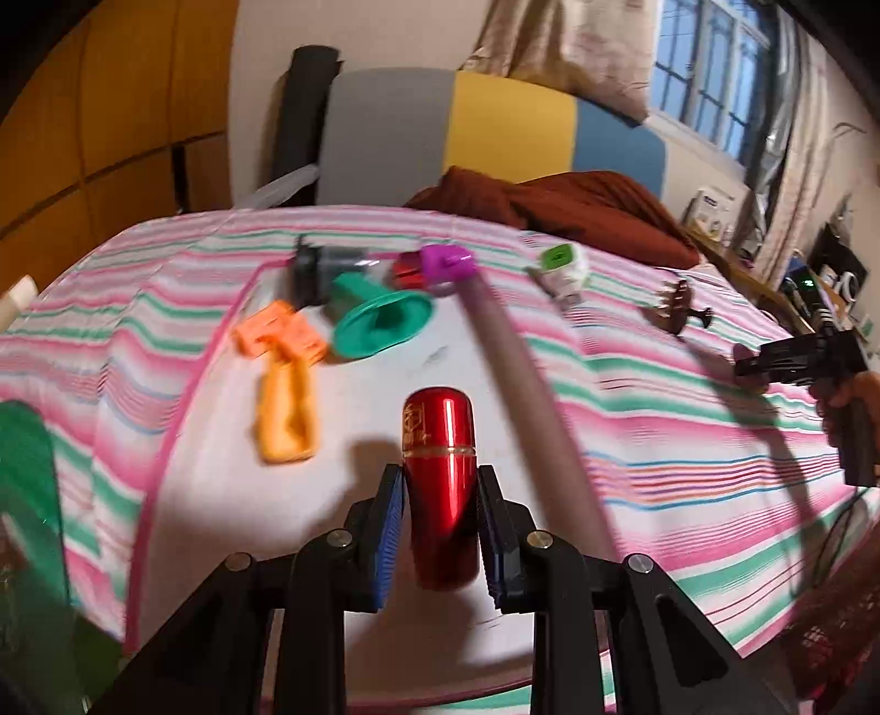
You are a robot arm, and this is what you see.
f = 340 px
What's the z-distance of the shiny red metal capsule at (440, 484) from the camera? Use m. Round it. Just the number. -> 0.10
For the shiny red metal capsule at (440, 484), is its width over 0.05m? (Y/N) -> N
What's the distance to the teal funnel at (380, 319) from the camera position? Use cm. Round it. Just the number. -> 21
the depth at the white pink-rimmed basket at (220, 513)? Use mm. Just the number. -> 124
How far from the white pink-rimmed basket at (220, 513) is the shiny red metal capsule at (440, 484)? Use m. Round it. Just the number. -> 0.11
